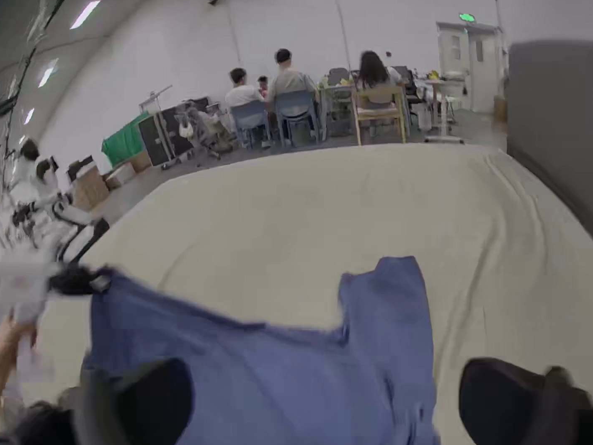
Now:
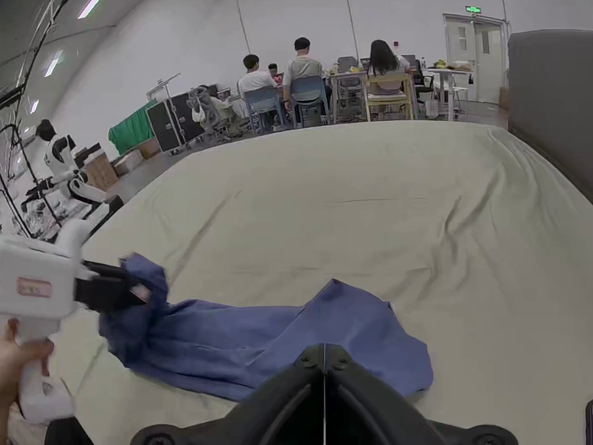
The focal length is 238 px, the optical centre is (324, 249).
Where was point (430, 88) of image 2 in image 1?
[423, 99]
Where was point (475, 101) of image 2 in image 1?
[469, 111]
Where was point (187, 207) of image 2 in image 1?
[143, 259]
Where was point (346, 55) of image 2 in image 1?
[338, 66]
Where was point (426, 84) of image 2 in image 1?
[419, 94]
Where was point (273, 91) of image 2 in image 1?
[260, 106]
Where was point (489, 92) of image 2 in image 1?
[483, 102]
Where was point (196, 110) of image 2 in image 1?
[184, 126]
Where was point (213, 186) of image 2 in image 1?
[172, 233]
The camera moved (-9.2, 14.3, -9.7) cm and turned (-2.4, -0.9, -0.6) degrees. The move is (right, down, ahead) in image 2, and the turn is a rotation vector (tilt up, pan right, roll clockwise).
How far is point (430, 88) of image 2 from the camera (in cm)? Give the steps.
Match in image 1: (423, 99)
Lens distortion: too large to triangulate
Depth ~ 324.6 cm
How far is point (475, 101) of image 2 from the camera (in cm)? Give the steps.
Match in image 1: (469, 111)
Lens distortion: too large to triangulate
Depth ~ 428.5 cm
